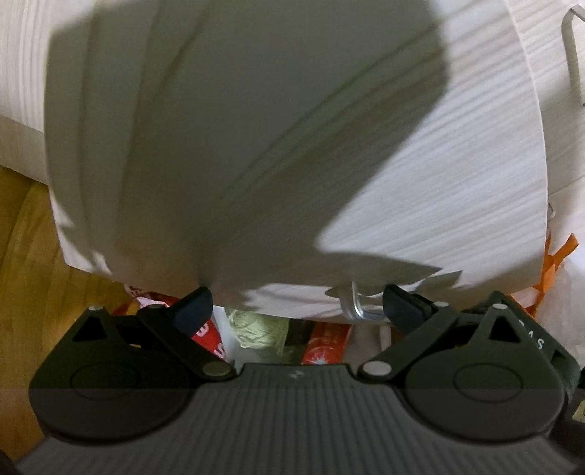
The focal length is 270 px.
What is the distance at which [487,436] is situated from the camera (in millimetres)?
34

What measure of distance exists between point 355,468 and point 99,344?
0.244 ft

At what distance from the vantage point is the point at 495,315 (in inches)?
2.99

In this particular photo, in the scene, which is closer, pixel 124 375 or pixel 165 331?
pixel 124 375

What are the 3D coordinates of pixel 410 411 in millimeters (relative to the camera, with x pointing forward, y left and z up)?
(46, -23, -37)

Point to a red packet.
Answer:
[205, 333]

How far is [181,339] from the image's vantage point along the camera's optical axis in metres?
0.075

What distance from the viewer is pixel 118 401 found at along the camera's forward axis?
0.141 feet

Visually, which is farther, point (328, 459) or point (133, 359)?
point (133, 359)

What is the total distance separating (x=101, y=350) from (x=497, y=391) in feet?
0.346

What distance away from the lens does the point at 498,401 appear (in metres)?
0.042

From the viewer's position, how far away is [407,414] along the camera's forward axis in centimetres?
4.6

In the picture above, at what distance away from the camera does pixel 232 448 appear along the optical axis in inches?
1.51

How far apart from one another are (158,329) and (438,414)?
8.5 centimetres

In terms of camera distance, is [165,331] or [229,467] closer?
[229,467]

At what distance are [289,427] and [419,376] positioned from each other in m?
0.035

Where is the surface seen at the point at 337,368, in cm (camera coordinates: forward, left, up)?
(6.5, -0.9, -3.4)
